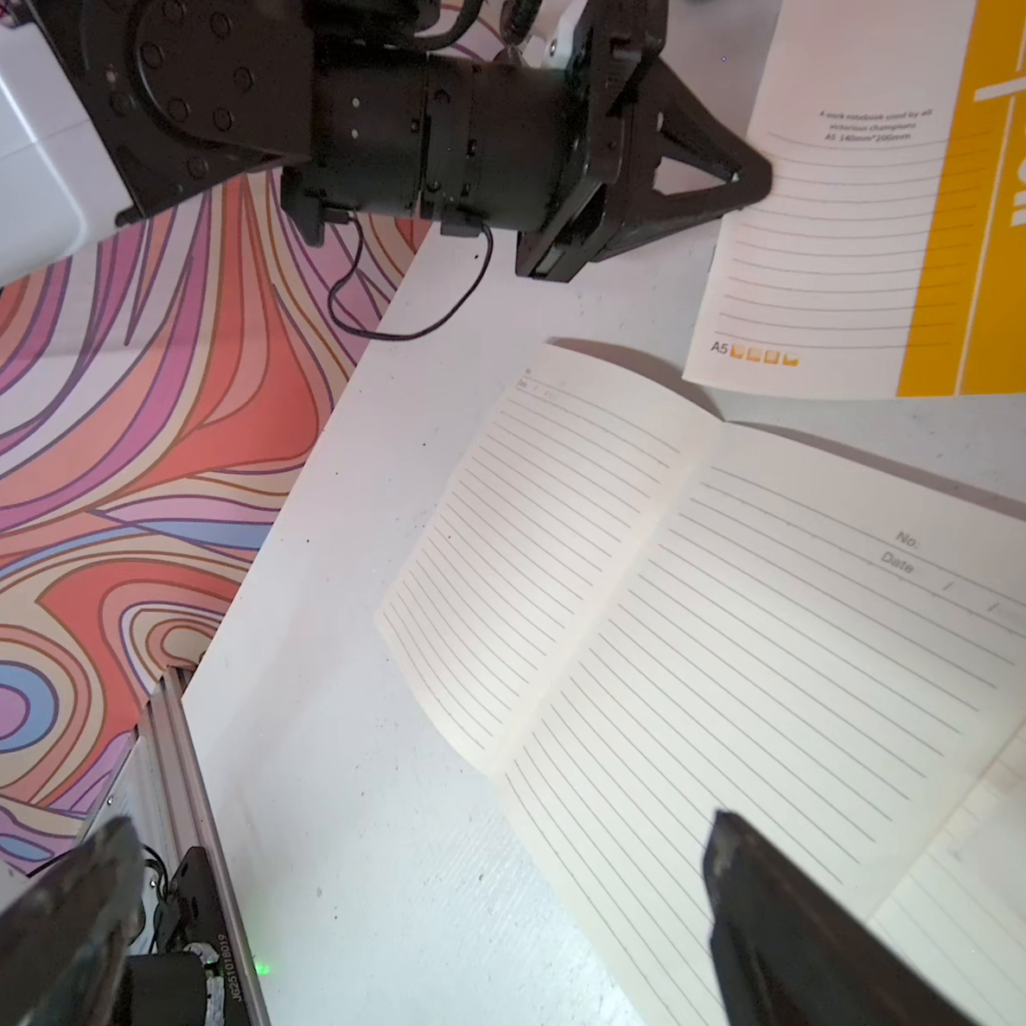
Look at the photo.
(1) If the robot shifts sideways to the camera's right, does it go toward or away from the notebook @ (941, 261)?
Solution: Toward.
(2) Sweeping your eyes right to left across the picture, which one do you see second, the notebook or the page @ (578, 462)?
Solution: The page.
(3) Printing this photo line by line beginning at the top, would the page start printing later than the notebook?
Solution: Yes.
